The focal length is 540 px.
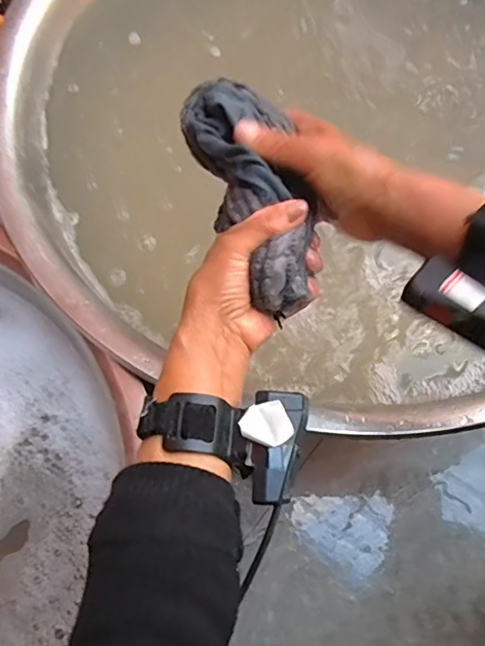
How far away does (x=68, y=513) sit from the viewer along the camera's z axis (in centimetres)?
48.5

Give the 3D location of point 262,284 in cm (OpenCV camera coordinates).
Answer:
(1.3, -2.3, 34.5)

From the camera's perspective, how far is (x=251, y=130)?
0.360m

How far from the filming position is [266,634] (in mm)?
533

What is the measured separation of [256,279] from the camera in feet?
1.134

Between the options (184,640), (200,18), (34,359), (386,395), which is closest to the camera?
(184,640)

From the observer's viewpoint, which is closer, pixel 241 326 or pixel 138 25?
pixel 241 326

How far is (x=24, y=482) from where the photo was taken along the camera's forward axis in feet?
1.634

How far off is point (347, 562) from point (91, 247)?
0.434 meters

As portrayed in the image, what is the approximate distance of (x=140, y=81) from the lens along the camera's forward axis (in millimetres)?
668

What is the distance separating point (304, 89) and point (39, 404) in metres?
0.450

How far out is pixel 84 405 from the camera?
521mm

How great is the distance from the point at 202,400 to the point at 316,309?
0.245 metres

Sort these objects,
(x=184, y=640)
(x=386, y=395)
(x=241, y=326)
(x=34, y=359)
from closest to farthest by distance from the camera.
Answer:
1. (x=184, y=640)
2. (x=241, y=326)
3. (x=386, y=395)
4. (x=34, y=359)

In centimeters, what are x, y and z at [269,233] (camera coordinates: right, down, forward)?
(1.8, -5.4, 34.6)

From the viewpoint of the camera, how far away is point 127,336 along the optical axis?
48.5 centimetres

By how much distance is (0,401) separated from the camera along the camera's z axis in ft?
1.734

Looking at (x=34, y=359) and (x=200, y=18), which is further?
(x=200, y=18)

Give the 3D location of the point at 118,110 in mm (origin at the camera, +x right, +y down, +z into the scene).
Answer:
(-135, -230, 649)

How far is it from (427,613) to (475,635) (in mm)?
55

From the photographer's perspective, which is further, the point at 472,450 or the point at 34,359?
the point at 472,450

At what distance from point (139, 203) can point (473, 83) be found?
1.310 ft

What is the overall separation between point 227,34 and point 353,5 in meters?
0.155
